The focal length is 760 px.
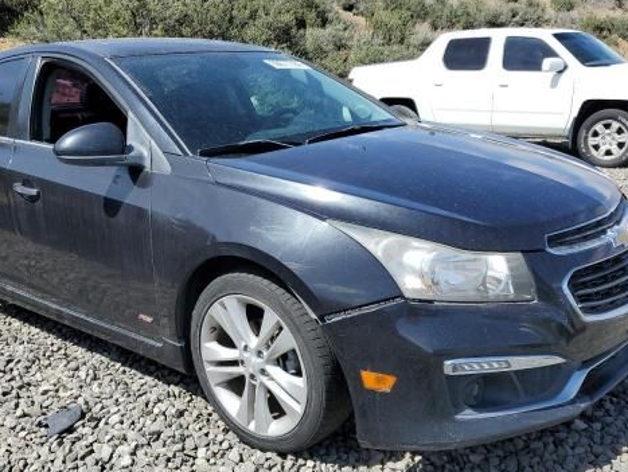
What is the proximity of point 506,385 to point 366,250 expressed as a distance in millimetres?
708

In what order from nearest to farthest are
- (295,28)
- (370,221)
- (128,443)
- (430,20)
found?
1. (370,221)
2. (128,443)
3. (295,28)
4. (430,20)

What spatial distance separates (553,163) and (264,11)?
15.9 m

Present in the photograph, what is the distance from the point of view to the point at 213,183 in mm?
3144

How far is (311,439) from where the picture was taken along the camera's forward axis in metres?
2.97

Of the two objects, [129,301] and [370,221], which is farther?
[129,301]

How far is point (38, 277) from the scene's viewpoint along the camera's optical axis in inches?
157

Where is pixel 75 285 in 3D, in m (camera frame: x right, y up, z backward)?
(-1.20, -0.25, -3.75)

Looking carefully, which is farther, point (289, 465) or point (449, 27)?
point (449, 27)

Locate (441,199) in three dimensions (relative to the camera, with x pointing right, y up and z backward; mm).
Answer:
(480, 136, -2892)

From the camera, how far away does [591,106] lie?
9734 millimetres

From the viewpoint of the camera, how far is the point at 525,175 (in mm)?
3264

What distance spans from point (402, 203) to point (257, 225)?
0.56m

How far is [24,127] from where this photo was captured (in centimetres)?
405

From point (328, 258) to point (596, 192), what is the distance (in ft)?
4.19

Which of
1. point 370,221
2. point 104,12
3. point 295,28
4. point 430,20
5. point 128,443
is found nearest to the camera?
point 370,221

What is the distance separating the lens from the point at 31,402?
368 centimetres

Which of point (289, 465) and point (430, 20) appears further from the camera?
point (430, 20)

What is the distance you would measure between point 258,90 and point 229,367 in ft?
4.95

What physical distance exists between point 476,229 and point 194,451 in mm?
1527

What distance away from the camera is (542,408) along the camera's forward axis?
278 centimetres

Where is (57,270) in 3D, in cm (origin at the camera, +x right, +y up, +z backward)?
(-132, -18, -384)

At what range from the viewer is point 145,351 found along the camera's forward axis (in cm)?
350
